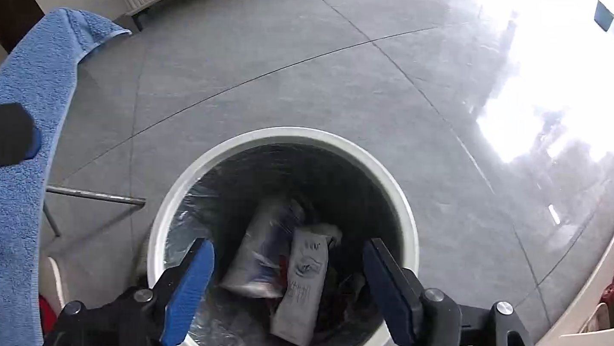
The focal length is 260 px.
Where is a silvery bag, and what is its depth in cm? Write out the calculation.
Position in the image: (259, 254)
Opposite edges: (249, 297), (279, 195)
Span in the image = √((279 − 249)² + (297 − 195)²) = 106 px
Physical span ≈ 13.3 cm
Depth = focal length × physical span / span in the image = 260 × 13.3 / 106 = 32.6 cm
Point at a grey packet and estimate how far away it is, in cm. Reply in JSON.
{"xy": [304, 288], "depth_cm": 28.4}
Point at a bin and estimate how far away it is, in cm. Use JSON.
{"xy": [284, 136], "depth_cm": 26.8}
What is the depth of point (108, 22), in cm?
31.8
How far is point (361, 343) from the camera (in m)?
0.172
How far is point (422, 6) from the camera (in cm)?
80.4
